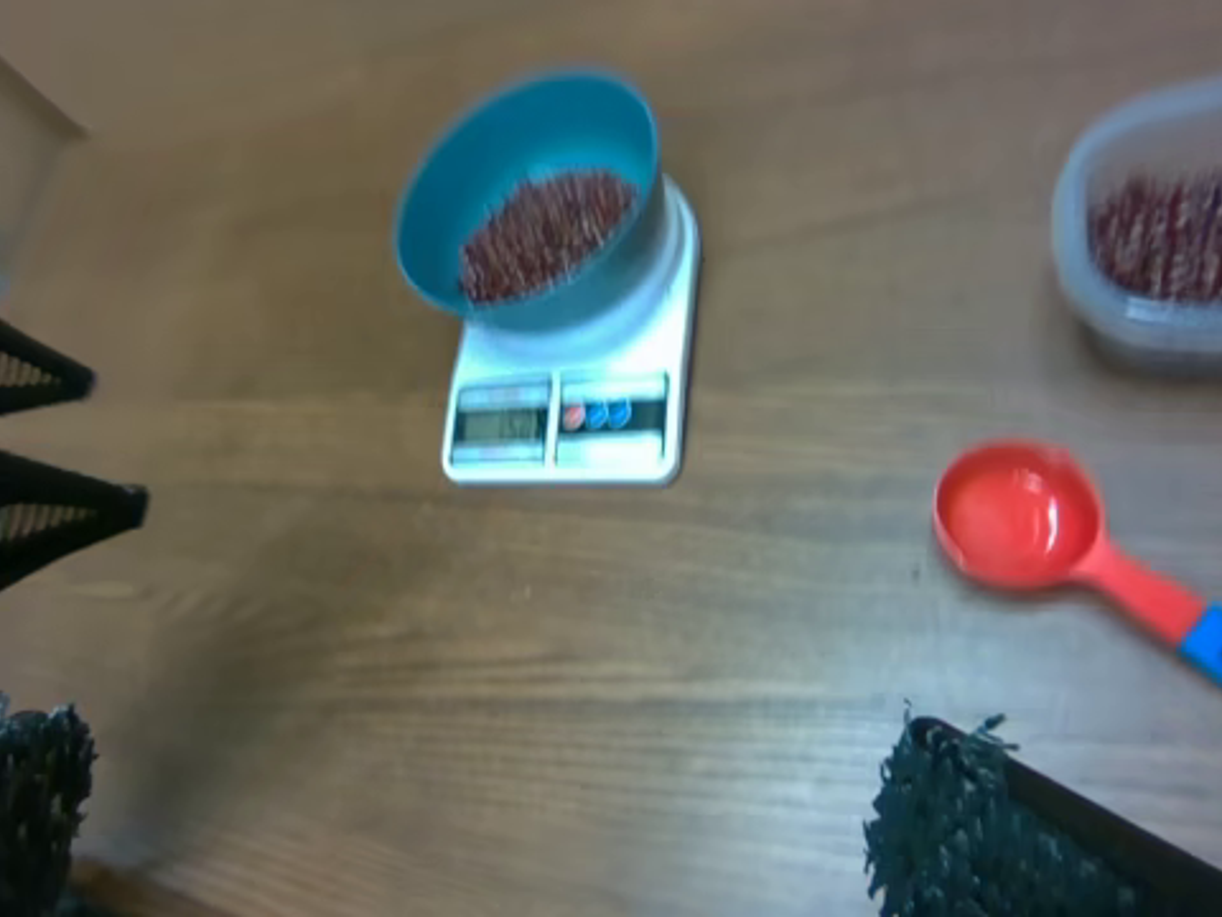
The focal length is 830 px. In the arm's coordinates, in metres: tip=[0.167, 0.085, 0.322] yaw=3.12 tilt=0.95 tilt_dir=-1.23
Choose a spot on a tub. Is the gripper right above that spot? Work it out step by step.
Tub: at (1083, 217)
Where the gripper would land: (824, 819)
Error right in the picture ≈ 0.148 m
Error up in the picture ≈ 0.233 m
Picture right, in the arm's axes = (cos(yaw), sin(yaw)) = (cos(3.12), sin(3.12)) = (-1.000, 0.022)
Picture up, in the arm's axes = (-sin(yaw), cos(yaw)) = (-0.022, -1.000)
Move = error right · picture right + error up · picture up = 0.148 · (-1.000, 0.022) + 0.233 · (-0.022, -1.000) = (-0.153, -0.230) m
Goal = tip + move = (0.167, 0.085) + (-0.153, -0.230) = (0.014, -0.145) m
Length of the move = √((-0.153)² + (-0.230)²) = 0.276 m
Lined up (within 0.02 m)? 0.276 ≥ 0.02, so no
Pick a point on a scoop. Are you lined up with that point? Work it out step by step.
Scoop: at (1022, 518)
Where the gripper would land: (824, 819)
Error right in the picture ≈ 0.103 m
Error up in the picture ≈ 0.122 m
Picture right, in the arm's axes = (cos(yaw), sin(yaw)) = (cos(3.12), sin(3.12)) = (-1.000, 0.022)
Picture up, in the arm's axes = (-sin(yaw), cos(yaw)) = (-0.022, -1.000)
Move = error right · picture right + error up · picture up = 0.103 · (-1.000, 0.022) + 0.122 · (-0.022, -1.000) = (-0.106, -0.120) m
Goal = tip + move = (0.167, 0.085) + (-0.106, -0.120) = (0.061, -0.035) m
Length of the move = √((-0.106)² + (-0.120)²) = 0.160 m
Lined up (within 0.02 m)? 0.160 ≥ 0.02, so no
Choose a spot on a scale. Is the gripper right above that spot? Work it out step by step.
Scale: at (561, 419)
Where the gripper would land: (824, 819)
Error right in the picture ≈ -0.116 m
Error up in the picture ≈ 0.222 m
Picture right, in the arm's axes = (cos(yaw), sin(yaw)) = (cos(3.12), sin(3.12)) = (-1.000, 0.022)
Picture up, in the arm's axes = (-sin(yaw), cos(yaw)) = (-0.022, -1.000)
Move = error right · picture right + error up · picture up = -0.116 · (-1.000, 0.022) + 0.222 · (-0.022, -1.000) = (0.111, -0.225) m
Goal = tip + move = (0.167, 0.085) + (0.111, -0.225) = (0.278, -0.140) m
Length of the move = √(0.111² + (-0.225)²) = 0.251 m
Lined up (within 0.02 m)? 0.251 ≥ 0.02, so no
